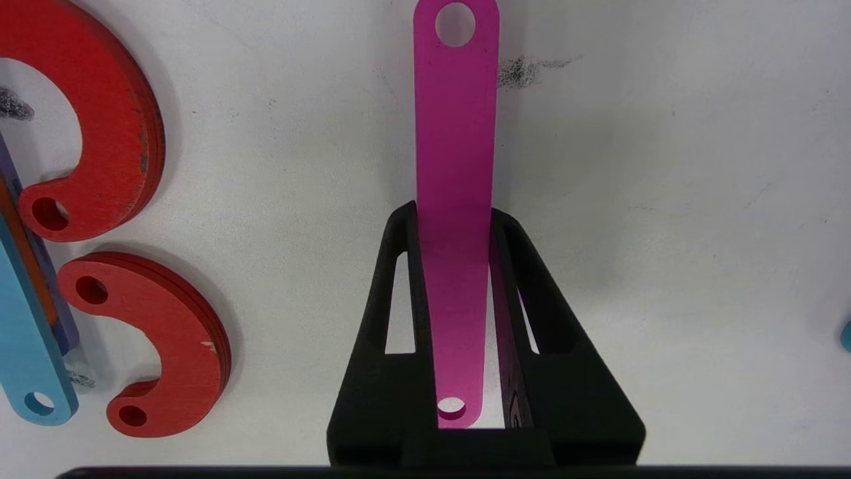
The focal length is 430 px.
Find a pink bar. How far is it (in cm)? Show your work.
Location: (455, 133)
Edges: (417, 213), (490, 213)
Apparent span = 490 - 417 = 73 px
Physical span ≈ 1.8 cm
Depth = focal length · physical span / apparent span = 430 · 1.8 / 73 = 10.6 cm
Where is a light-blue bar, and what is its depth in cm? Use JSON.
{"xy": [26, 333], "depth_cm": 13.2}
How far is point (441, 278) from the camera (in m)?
0.116
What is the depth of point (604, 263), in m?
0.132
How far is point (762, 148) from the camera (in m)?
0.118
